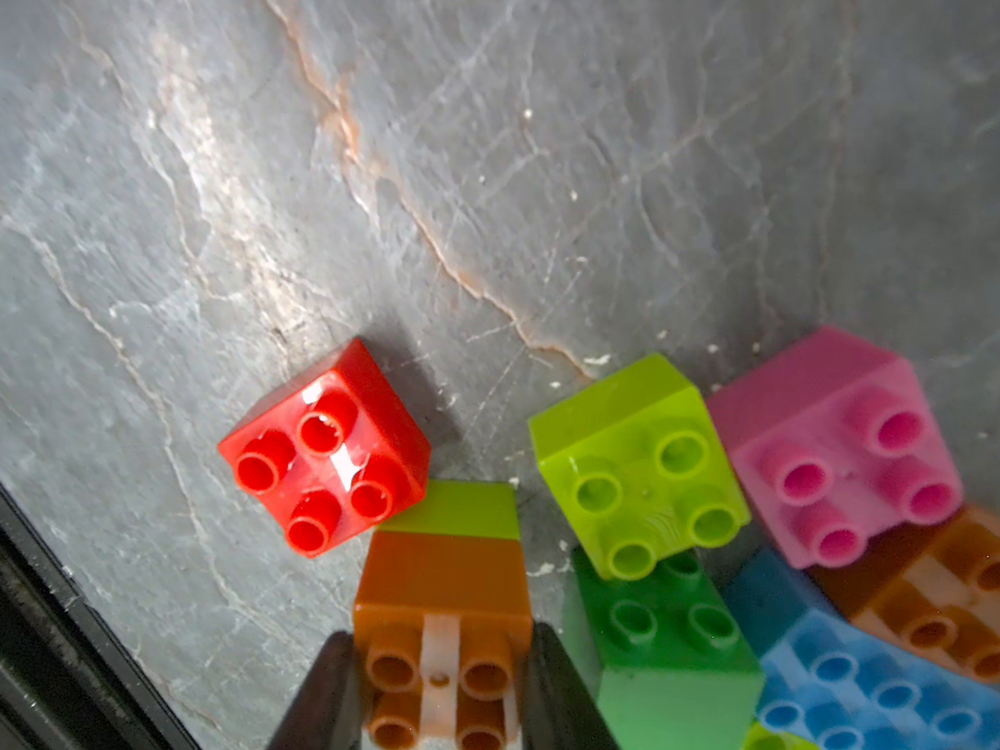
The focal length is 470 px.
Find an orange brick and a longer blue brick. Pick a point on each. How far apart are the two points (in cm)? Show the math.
Orange brick: pixel (953, 587), depth: about 9.3 cm
Longer blue brick: pixel (888, 711), depth: about 10.1 cm
Difference in the image plane: about 2.9 cm
Depth difference = 10.1 - 9.3 = 0.8 cm
Straight-line distance = sqrt(difference in the image plane^2 + depth difference^2) = sqrt(2.9^2 + 0.8^2) = 3.0 cm
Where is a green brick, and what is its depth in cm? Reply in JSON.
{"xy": [628, 451], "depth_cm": 8.8}
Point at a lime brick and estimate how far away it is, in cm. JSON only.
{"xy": [462, 509], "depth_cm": 10.6}
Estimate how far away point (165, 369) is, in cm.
11.0
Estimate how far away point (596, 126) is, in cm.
8.6
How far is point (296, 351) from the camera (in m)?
0.106
